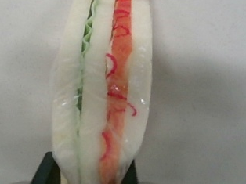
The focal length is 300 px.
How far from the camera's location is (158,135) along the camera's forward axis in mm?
225

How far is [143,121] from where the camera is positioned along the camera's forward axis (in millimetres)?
145

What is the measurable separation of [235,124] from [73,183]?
13.7 cm

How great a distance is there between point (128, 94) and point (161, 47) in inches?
2.83

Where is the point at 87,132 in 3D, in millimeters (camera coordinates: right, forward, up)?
(-16, 139, -18)

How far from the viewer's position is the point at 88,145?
0.137 m

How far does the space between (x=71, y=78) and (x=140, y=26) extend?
0.048 metres

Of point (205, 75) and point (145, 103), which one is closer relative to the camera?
point (145, 103)

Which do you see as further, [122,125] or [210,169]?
[210,169]

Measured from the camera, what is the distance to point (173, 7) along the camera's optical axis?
0.200 meters

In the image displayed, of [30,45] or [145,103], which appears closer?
[145,103]

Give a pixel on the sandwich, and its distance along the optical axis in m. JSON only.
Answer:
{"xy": [104, 106], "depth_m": 0.143}

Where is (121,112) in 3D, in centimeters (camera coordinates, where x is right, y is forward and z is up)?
(-0.1, 14.4, -0.9)

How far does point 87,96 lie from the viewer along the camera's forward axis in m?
0.144

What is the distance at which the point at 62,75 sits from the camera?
149 mm

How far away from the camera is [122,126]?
0.465ft

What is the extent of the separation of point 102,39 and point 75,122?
45mm

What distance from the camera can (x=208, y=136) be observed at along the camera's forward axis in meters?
0.226
